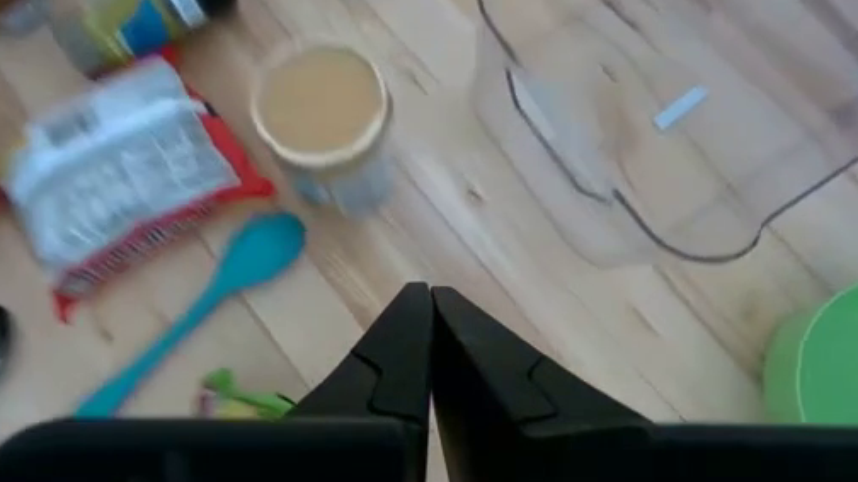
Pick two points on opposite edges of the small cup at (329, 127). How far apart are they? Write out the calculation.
Actual span ≈ 5.6 cm
Edges: (255, 126), (388, 129)
Span in the image = sqrt((388 - 255)^2 + (129 - 126)^2) = 133 px
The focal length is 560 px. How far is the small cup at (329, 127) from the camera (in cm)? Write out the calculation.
Distance from the camera = focal length * actual span / span in the image = 560 * 5.6 / 133 = 23.6 cm
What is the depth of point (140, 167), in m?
0.30
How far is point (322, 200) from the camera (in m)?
0.29
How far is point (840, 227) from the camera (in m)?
0.33
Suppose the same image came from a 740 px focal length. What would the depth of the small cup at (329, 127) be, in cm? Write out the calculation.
Distance from the camera = focal length * actual span / span in the image = 740 * 5.6 / 133 = 31.2 cm
